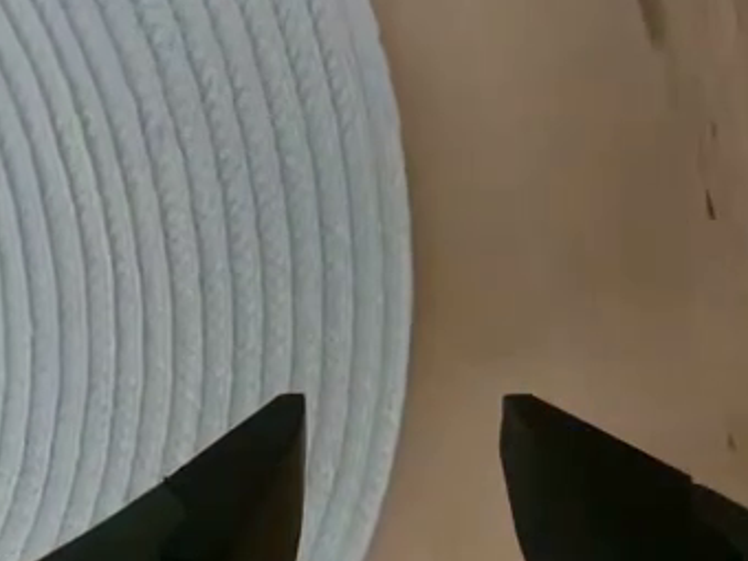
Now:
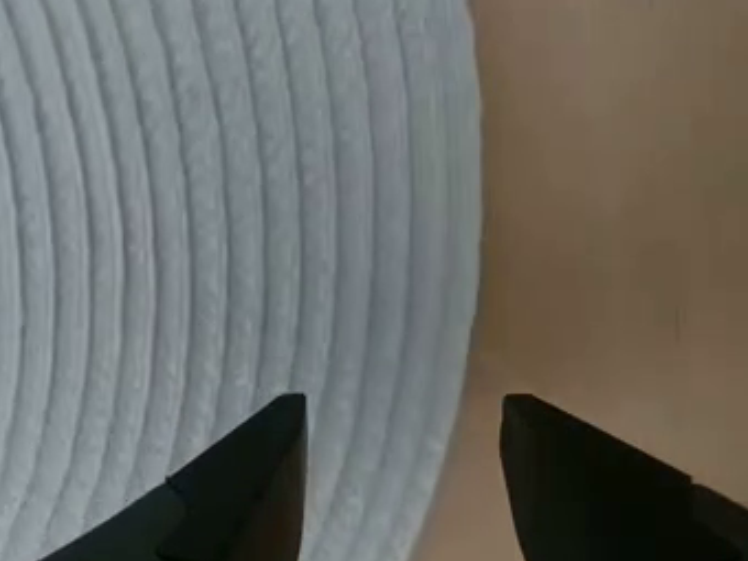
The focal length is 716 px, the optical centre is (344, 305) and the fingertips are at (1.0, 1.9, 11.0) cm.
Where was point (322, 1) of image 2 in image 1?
[260, 47]
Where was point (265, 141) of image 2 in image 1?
[223, 168]
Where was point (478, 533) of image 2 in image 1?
[437, 492]
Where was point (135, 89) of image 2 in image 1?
[113, 134]
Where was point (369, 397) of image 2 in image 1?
[329, 376]
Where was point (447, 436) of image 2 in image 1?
[400, 406]
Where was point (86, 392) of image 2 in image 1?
[90, 391]
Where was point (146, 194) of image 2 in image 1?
[128, 220]
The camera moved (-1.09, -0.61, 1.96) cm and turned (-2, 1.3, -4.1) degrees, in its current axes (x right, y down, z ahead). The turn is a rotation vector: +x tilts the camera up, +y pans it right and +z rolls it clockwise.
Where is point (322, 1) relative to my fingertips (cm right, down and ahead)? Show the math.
Match in image 1: (260, 47)
Lens distortion: small
Without the rotation = (260, 47) rotated by (2, -1.3, 4.1) degrees = (262, 12)
Shift in x = 262 - 322 = -60 px
Pixels from centre = 262 - 344 = -82 px
Depth = (focal length * move right - pixels from centre * move ahead) / shift = (716 * (-1.09) - (-82) * 1.96) / (-60) = (-780.44 - (-160.72)) / (-60) = -619.72 / (-60) = 10.3 cm
Right of the camera = (x - centre x) * depth / focal length = (322 - 344) * 10.3 / 716 = -0.3 cm
Down from the camera = (y - centre y) * depth / focal length = (1 - 305) * 10.3 / 716 = -4.4 cm
Offset = (right, down, depth) - fingertips = (-0.3, -4.4, 10.3) - (1.0, 1.9, 11.0) = (-1.3, -6.3, -0.7) cm
Between the fingers? no
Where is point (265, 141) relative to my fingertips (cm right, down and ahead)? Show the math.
Match in image 1: (223, 168)
Lens distortion: small
Without the rotation = (223, 168) rotated by (2, -1.3, 4.1) degrees = (216, 132)
Shift in x = 216 - 265 = -49 px
Pixels from centre = 216 - 344 = -128 px
Depth = (focal length * move right - pixels from centre * move ahead) / shift = (716 * (-1.09) - (-128) * 1.96) / (-49) = (-780.44 - (-250.88)) / (-49) = -529.56 / (-49) = 10.8 cm
Right of the camera = (x - centre x) * depth / focal length = (265 - 344) * 10.8 / 716 = -1.2 cm
Down from the camera = (y - centre y) * depth / focal length = (141 - 305) * 10.8 / 716 = -2.5 cm
Offset = (right, down, depth) - fingertips = (-1.2, -2.5, 10.8) - (1.0, 1.9, 11.0) = (-2.2, -4.4, -0.2) cm
Between the fingers? no
